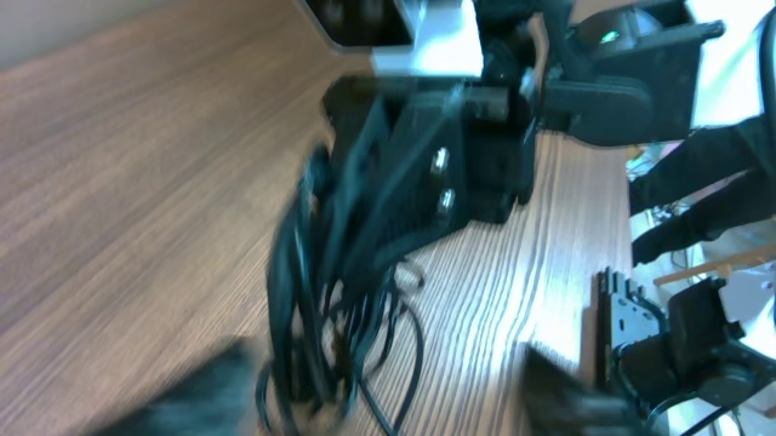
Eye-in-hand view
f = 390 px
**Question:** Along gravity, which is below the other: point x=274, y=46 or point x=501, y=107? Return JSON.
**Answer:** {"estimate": "point x=274, y=46"}

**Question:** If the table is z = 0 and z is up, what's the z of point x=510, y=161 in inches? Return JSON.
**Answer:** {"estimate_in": 10.3}

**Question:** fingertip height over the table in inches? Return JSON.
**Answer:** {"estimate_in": 10.6}

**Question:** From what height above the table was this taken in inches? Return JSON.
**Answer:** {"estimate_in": 14.2}

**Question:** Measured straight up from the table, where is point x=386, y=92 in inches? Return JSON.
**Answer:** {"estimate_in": 10.5}

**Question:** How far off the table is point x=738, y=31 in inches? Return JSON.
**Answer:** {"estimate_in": 12.8}

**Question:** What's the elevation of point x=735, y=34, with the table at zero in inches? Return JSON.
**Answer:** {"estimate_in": 12.8}

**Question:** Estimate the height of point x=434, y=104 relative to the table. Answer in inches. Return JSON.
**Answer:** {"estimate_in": 10.9}

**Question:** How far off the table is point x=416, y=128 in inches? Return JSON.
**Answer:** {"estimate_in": 10.7}

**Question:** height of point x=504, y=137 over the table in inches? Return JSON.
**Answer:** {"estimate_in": 10.6}

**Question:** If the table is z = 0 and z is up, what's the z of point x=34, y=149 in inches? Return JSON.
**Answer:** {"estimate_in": 0.0}

